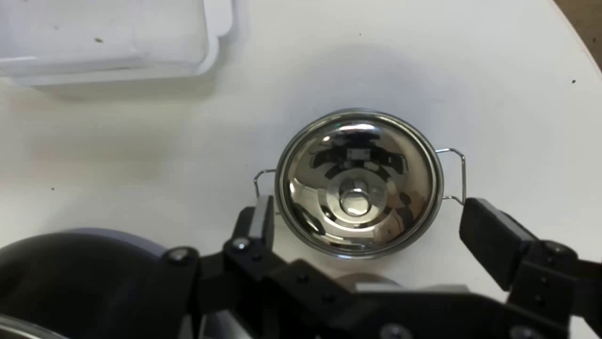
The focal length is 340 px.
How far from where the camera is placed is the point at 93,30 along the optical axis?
0.232m

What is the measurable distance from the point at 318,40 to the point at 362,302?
0.566 ft

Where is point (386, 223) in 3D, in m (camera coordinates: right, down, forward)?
(0.050, 0.031, 0.201)

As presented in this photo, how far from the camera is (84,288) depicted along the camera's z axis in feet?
0.740

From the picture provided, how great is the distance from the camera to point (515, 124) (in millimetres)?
220

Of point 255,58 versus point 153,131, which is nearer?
point 255,58

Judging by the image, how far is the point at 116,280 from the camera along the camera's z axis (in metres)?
0.241

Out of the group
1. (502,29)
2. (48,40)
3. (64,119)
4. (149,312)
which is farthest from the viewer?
(64,119)

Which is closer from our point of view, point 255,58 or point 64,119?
point 255,58

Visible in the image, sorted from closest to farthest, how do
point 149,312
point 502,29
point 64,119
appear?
point 149,312
point 502,29
point 64,119

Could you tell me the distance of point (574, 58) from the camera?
20.2 cm

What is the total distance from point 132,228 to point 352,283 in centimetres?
18.8

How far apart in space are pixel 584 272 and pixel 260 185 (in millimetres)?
192

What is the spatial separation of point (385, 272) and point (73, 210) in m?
0.264

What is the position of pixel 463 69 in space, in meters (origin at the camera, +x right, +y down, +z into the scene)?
(0.099, -0.062, 0.211)

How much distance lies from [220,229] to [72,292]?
10.4 centimetres

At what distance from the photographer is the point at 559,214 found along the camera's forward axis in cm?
23.7

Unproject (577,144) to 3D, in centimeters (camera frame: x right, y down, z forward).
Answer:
(17.5, -1.7, 21.9)

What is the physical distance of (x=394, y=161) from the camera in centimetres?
19.2

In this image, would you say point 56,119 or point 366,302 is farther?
point 56,119

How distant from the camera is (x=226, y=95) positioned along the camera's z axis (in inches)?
9.31

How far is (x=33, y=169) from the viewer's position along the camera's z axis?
281 millimetres

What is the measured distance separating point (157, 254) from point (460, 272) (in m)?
0.244
